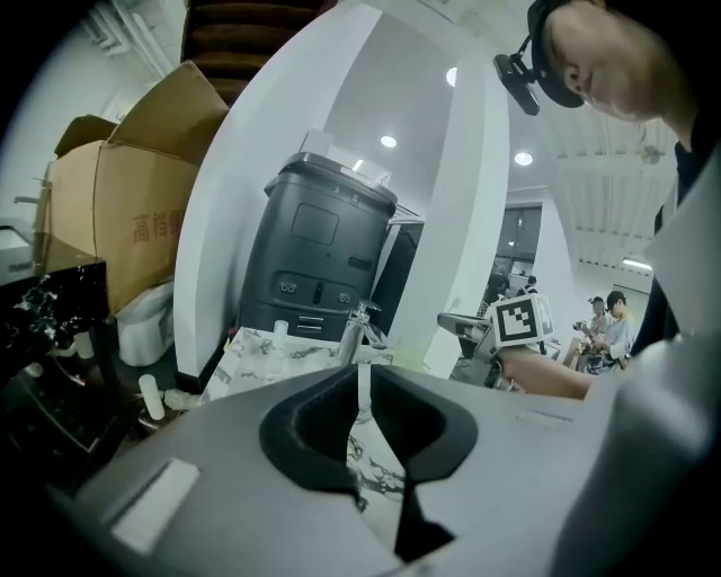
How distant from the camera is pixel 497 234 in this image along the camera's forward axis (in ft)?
1.725

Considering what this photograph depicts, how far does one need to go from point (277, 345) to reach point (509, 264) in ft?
20.588

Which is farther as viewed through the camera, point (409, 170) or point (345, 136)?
point (409, 170)

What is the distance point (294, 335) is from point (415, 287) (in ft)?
1.668

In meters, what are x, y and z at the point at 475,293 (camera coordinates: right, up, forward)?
(0.409, -0.024, 0.542)

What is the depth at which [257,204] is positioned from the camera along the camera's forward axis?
2.621 ft

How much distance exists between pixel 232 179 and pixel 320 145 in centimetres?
131.3

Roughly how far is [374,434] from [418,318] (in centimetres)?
39.7

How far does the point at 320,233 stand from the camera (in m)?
0.589

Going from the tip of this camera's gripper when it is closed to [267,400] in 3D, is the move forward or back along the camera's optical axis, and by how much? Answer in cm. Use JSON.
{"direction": "back", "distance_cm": 5.0}

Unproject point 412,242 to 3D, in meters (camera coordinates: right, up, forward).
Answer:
(0.284, 0.244, 0.904)

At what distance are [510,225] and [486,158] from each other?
5.955 meters

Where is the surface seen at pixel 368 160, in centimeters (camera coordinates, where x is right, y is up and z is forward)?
(22.6, 388.3, 451.7)

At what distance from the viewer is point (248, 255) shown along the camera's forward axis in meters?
0.906

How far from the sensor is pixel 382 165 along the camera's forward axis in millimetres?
4580

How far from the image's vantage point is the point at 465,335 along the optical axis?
0.848 ft

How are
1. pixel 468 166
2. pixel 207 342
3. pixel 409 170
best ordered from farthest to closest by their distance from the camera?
1. pixel 409 170
2. pixel 207 342
3. pixel 468 166

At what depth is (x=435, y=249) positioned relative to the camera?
0.590 m

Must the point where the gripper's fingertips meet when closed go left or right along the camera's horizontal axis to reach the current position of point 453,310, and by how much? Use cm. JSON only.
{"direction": "right", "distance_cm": 29.3}

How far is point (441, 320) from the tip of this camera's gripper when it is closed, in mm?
253

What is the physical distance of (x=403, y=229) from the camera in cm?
96.2

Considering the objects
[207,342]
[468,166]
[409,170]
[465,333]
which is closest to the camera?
[465,333]

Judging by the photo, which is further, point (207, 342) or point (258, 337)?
point (207, 342)

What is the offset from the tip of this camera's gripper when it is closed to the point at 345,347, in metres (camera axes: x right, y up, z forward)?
(-0.040, -0.068, 0.217)

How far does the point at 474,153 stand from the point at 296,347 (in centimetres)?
83.9

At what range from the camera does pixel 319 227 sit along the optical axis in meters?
0.582

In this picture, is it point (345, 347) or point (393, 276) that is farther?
point (393, 276)
